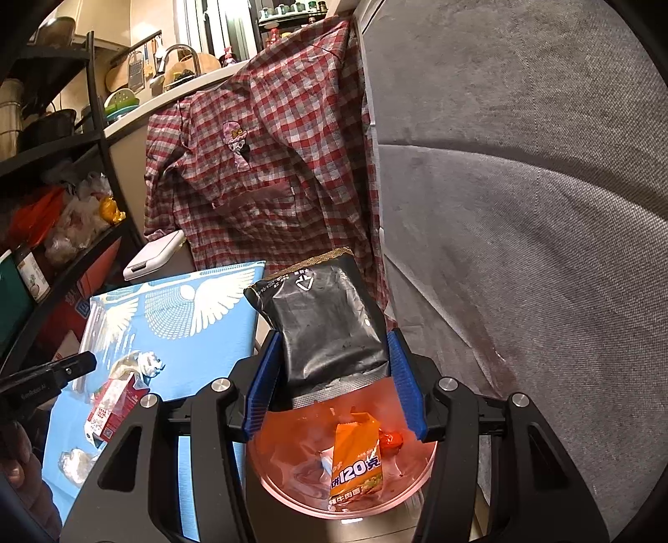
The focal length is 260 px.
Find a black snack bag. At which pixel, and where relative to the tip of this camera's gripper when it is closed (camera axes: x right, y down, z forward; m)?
[326,326], offset (-0.005, -0.011, -0.006)

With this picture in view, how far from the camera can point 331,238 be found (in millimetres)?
557

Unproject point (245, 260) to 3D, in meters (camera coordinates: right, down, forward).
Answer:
(-0.302, -0.047, 0.844)

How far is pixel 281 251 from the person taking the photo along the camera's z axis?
771 mm

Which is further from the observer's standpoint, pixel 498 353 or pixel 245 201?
pixel 245 201

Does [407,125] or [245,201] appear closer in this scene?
[407,125]

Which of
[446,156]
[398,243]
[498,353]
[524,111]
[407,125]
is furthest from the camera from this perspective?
[398,243]

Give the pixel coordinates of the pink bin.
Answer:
(422,472)

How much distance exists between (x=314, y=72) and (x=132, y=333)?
0.618 metres

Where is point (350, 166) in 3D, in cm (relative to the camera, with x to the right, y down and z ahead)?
(3.0, -19.4, 43.7)

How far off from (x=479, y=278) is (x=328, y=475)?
1.483 feet

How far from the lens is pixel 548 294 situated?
11.0cm

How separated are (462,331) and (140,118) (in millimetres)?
1029

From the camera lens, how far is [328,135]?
398 mm

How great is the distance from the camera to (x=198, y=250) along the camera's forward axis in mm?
804

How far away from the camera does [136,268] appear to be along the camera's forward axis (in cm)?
60.4

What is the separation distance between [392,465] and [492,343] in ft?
1.281

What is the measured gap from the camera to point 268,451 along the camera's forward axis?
292mm

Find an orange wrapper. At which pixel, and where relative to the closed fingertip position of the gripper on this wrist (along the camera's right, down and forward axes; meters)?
[355, 464], offset (0.032, 0.252, 0.181)

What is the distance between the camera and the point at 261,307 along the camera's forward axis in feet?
0.436
